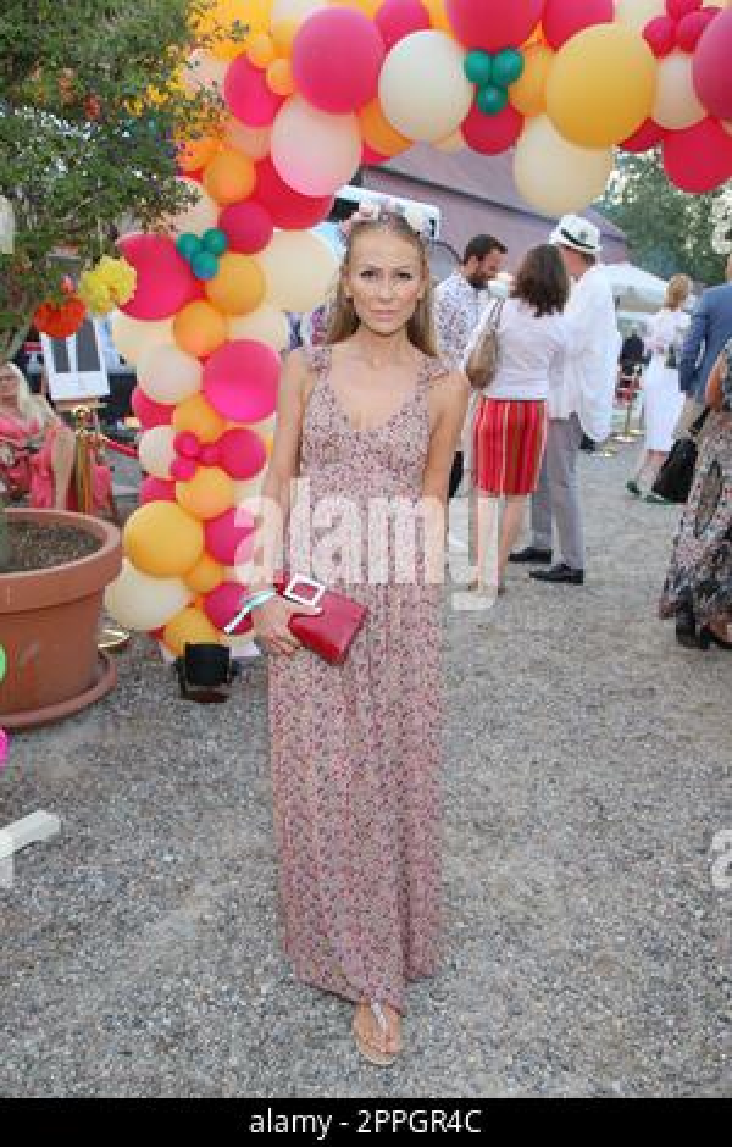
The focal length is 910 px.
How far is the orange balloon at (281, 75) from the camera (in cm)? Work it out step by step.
Opposite edges: (275, 58), (283, 97)
True span ≈ 12.6 cm
Apparent span = sqrt((283 - 275)^2 + (97 - 58)^2) = 40 px
Distance from the camera = focal length * true span / apparent span = 910 * 12.6 / 40 = 286.6 cm
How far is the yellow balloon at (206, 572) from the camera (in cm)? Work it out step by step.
Opposite edges: (217, 563), (190, 591)
True span ≈ 15.8 cm
Apparent span = sqrt((217 - 190)^2 + (591 - 563)^2) = 39 px
Distance from the camera = focal length * true span / apparent span = 910 * 15.8 / 39 = 368.7 cm
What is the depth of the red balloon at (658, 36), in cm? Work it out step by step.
Opposite edges: (651, 19), (671, 51)
True span ≈ 10.7 cm
Apparent span = sqrt((671 - 651)^2 + (51 - 19)^2) = 38 px
Distance from the camera = focal length * true span / apparent span = 910 * 10.7 / 38 = 256.2 cm
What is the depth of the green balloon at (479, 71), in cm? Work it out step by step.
Opposite edges: (478, 50), (478, 87)
True span ≈ 11.0 cm
Apparent span = 87 - 50 = 37 px
Distance from the camera = focal length * true span / apparent span = 910 * 11.0 / 37 = 270.5 cm
